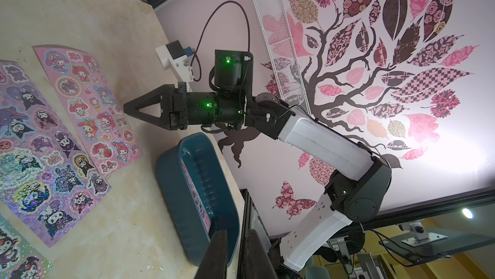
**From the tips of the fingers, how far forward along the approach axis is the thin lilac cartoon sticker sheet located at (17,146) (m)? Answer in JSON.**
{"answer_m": 0.099}

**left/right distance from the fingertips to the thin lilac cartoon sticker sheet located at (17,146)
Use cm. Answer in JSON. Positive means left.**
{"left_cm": 21.0}

